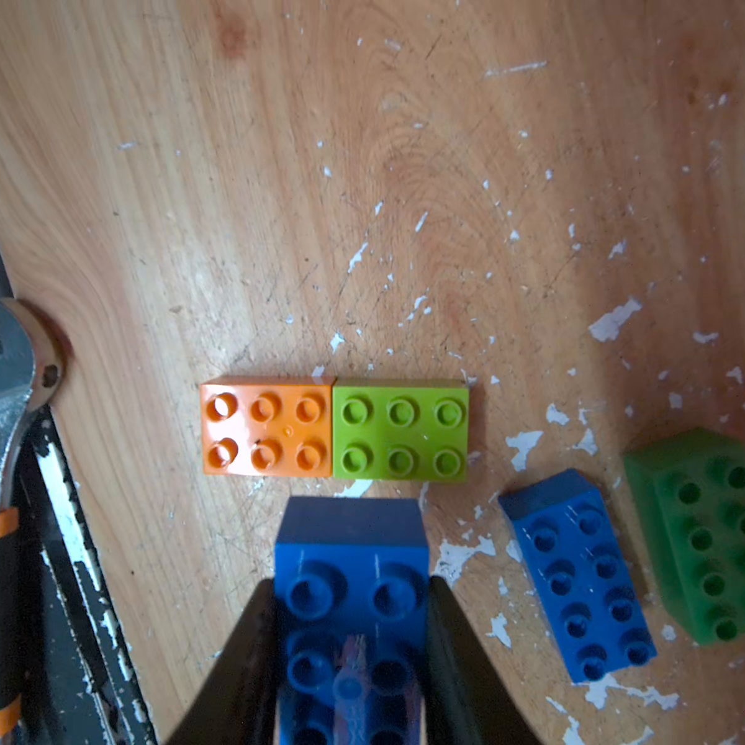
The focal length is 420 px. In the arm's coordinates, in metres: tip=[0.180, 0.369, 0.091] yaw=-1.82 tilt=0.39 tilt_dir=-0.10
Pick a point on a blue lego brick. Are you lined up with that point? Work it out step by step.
Blue lego brick: pixel (350, 554)
Going straight down, the gripper lands at: (356, 602)
Gap right in the image ≈ 0.000 m
Gap up in the image ≈ 0.016 m
Image right, in the arm's axes = (cos(yaw), sin(yaw)) = (cos(-1.82), sin(-1.82)) = (-0.247, -0.969)
Image up, in the arm's axes = (-sin(yaw), cos(yaw)) = (0.969, -0.247)
Move = gap right · image right + gap up · image up = 0.000 · (-0.247, -0.969) + 0.016 · (0.969, -0.247) = (0.016, -0.004) m
Goal = tip + move = (0.180, 0.369) + (0.016, -0.004) = (0.196, 0.365) m
Distance to move = √(0.016² + (-0.004)²) = 0.016 m
Lined up (within 0.02 m)? 0.016 < 0.02, so yes
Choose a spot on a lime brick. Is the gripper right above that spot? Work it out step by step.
Lime brick: pixel (398, 429)
Going straight down, the gripper lands at: (356, 602)
Gap right in the image ≈ 0.011 m
Gap up in the image ≈ 0.026 m
Image right, in the arm's axes = (cos(yaw), sin(yaw)) = (cos(-1.82), sin(-1.82)) = (-0.247, -0.969)
Image up, in the arm's axes = (-sin(yaw), cos(yaw)) = (0.969, -0.247)
Move = gap right · image right + gap up · image up = 0.011 · (-0.247, -0.969) + 0.026 · (0.969, -0.247) = (0.022, -0.017) m
Goal = tip + move = (0.180, 0.369) + (0.022, -0.017) = (0.202, 0.352) m
Distance to move = √(0.022² + (-0.017)²) = 0.028 m
Lined up (within 0.02 m)? 0.028 ≥ 0.02, so no
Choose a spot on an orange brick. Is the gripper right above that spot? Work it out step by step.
Orange brick: pixel (266, 426)
Going straight down, the gripper lands at: (356, 602)
Gap right in the image ≈ -0.036 m
Gap up in the image ≈ 0.025 m
Image right, in the arm's axes = (cos(yaw), sin(yaw)) = (cos(-1.82), sin(-1.82)) = (-0.247, -0.969)
Image up, in the arm's axes = (-sin(yaw), cos(yaw)) = (0.969, -0.247)
Move = gap right · image right + gap up · image up = -0.036 · (-0.247, -0.969) + 0.025 · (0.969, -0.247) = (0.033, 0.029) m
Goal = tip + move = (0.180, 0.369) + (0.033, 0.029) = (0.213, 0.398) m
Distance to move = √(0.033² + 0.029²) = 0.044 m
Lined up (within 0.02 m)? 0.044 ≥ 0.02, so no
